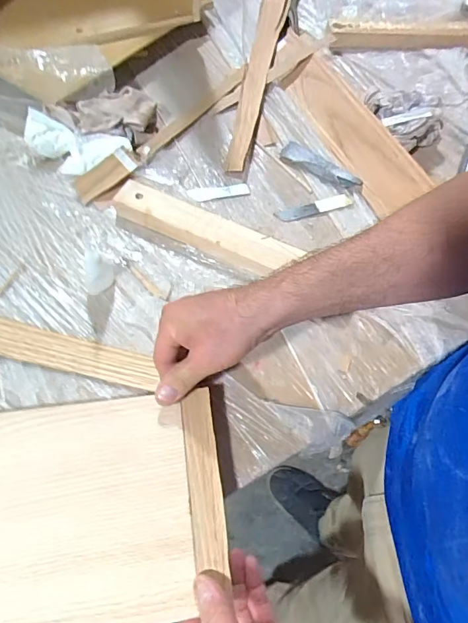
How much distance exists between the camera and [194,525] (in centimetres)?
36.0

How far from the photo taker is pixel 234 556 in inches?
14.51

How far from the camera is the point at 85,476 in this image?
1.215 feet

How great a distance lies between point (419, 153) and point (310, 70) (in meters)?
0.211

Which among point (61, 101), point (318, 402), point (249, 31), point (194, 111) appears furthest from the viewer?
point (249, 31)

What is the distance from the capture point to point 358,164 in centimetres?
58.9

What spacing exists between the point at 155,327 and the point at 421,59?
0.636 metres

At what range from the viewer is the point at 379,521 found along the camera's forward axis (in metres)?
0.446

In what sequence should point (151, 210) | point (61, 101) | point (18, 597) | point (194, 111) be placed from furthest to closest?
point (194, 111) > point (61, 101) > point (151, 210) > point (18, 597)

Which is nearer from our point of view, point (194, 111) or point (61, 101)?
point (61, 101)

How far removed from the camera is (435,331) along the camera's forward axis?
487 millimetres

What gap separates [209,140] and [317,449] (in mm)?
440

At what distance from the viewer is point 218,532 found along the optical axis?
14.10 inches

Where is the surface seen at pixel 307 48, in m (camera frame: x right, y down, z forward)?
(0.117, -0.423, 0.697)

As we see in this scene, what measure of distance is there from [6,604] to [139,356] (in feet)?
0.742

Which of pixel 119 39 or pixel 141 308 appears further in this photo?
pixel 119 39

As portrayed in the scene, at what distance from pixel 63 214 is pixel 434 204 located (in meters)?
0.426

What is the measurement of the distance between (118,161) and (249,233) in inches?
7.97

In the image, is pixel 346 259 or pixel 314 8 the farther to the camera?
pixel 314 8

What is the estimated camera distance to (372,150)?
582mm

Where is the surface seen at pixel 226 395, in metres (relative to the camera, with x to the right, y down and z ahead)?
(-0.008, 0.085, 0.439)

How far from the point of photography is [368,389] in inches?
17.91

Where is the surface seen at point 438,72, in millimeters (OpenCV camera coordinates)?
(325, -380, 691)
